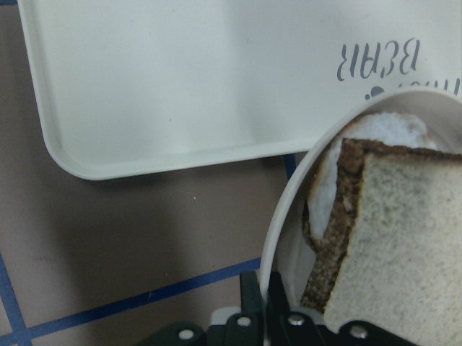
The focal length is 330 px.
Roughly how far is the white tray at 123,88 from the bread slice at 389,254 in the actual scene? 0.208m
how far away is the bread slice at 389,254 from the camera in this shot 0.162m
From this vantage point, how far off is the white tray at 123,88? 0.249m
